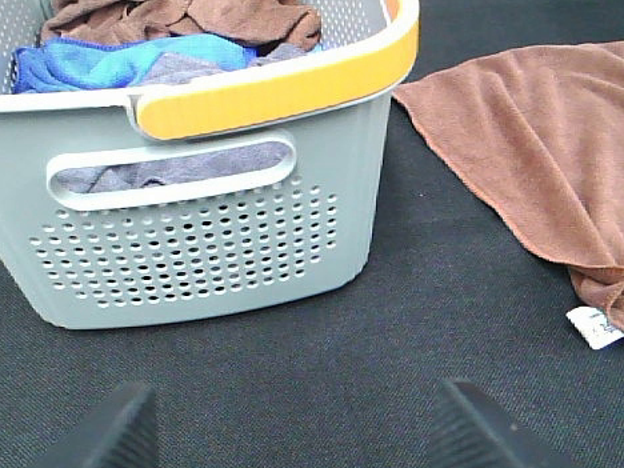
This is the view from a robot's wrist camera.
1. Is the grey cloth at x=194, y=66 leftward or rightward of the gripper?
Looks like left.
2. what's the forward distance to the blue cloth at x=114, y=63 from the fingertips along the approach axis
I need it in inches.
Roughly 15.2 inches.
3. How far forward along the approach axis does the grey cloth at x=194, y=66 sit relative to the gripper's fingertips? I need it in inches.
The grey cloth at x=194, y=66 is 15.3 inches ahead.
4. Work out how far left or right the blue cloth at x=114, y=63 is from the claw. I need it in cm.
It comes to 11.9 centimeters to the left.
